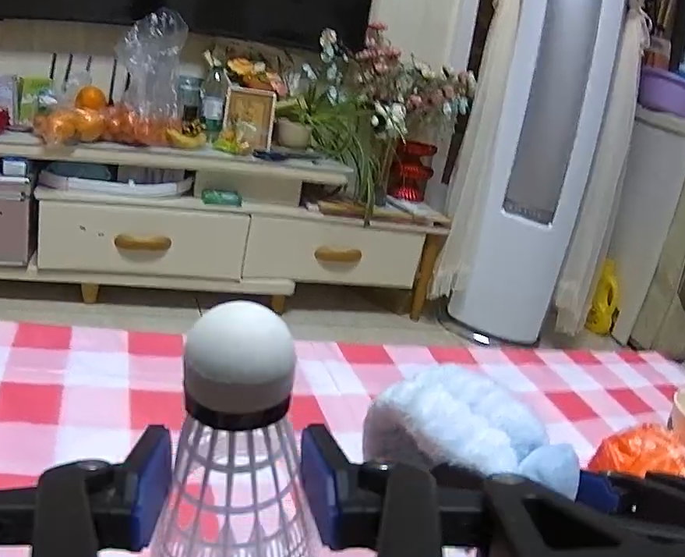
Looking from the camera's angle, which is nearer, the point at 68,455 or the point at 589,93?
the point at 68,455

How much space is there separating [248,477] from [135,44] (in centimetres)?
139.5

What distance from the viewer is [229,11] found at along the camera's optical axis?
1519 millimetres

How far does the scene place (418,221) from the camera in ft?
5.599

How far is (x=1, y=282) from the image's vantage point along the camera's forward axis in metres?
1.421

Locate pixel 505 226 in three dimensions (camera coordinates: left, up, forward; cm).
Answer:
(-48.8, 15.4, 168.5)

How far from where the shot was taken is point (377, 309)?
1838 millimetres

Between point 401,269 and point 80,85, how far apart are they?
1.067m

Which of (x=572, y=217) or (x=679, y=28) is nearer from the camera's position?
(x=572, y=217)

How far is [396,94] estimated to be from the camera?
1.713 m

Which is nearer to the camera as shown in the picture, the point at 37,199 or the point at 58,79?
the point at 37,199

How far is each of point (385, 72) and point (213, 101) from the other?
53.6 cm

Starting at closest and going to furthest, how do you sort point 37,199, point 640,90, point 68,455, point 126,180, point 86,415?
point 68,455 < point 86,415 < point 37,199 < point 126,180 < point 640,90

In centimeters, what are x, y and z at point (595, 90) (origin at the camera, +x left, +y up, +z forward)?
(-75.7, 54.1, 153.0)

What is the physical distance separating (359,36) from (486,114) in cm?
44.6

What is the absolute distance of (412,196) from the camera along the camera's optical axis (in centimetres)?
188.5

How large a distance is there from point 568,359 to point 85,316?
1160mm

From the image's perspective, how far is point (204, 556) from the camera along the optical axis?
12.4 centimetres

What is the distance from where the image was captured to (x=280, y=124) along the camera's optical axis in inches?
63.24

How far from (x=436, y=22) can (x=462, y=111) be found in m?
0.344

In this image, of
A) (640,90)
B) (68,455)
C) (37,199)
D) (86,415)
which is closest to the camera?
(68,455)

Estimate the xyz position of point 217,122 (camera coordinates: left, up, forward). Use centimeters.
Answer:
(33.4, 42.8, 153.0)

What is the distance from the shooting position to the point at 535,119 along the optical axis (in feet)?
5.247
